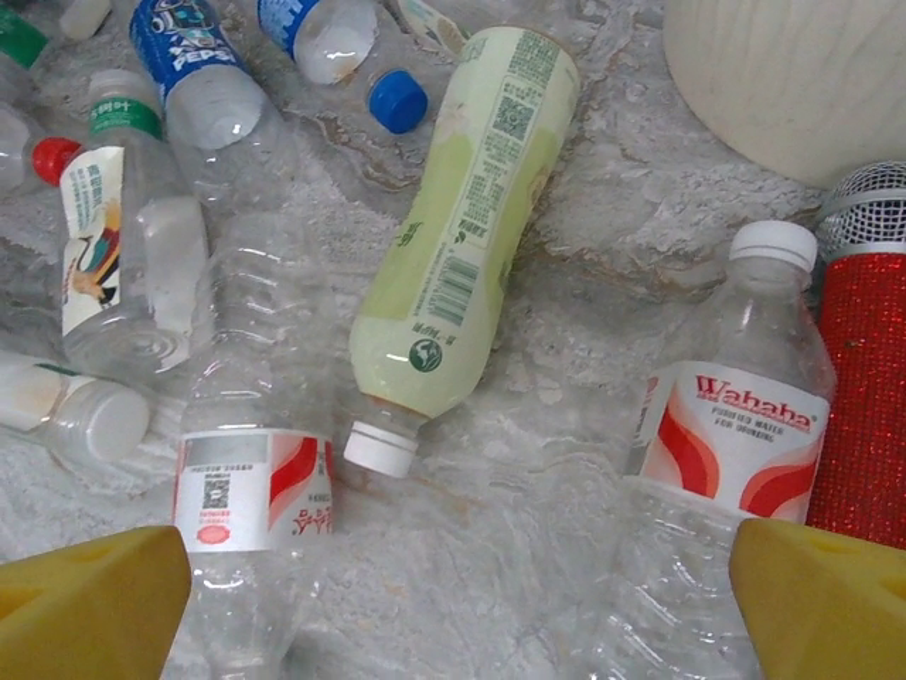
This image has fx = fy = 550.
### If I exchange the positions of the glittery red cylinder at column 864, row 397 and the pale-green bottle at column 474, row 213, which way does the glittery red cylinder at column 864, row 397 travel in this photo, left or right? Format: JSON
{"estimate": "left"}

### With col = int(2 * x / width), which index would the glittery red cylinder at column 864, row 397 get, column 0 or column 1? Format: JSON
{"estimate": "column 1"}

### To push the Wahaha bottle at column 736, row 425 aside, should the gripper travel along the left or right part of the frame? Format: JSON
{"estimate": "right"}

